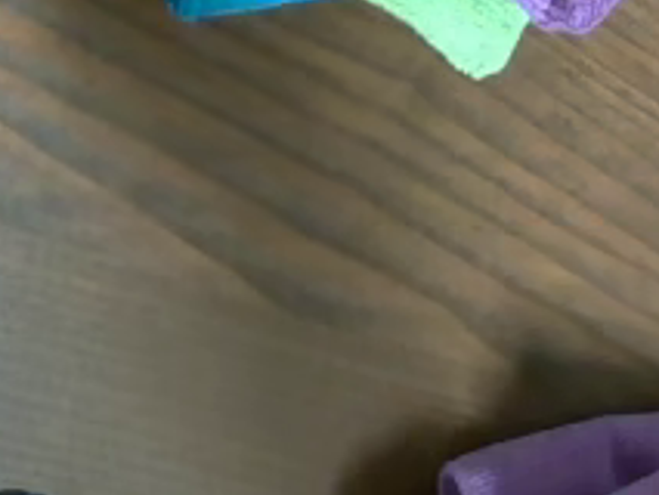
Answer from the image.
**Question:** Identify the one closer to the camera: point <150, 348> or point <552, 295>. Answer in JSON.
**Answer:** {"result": "point <150, 348>"}

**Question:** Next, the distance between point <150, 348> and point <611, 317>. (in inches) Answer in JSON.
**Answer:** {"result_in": 5.8}

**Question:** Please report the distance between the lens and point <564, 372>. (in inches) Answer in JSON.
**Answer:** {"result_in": 12.5}

